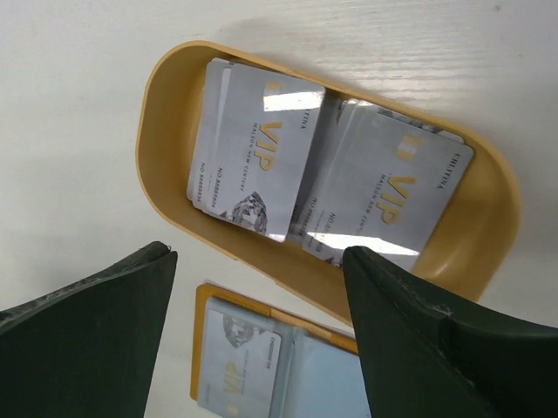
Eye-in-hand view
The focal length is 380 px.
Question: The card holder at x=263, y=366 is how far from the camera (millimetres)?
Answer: The camera is 251 millimetres from the card holder at x=263, y=366.

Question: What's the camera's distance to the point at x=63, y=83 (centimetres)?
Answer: Looks like 29.1 centimetres.

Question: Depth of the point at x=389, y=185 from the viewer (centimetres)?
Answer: It's 19.3 centimetres away.

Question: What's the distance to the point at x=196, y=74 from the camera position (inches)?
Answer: It's about 8.5 inches away.

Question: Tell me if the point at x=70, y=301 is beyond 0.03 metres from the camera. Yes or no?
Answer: Yes

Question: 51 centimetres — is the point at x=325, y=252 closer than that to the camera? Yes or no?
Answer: Yes

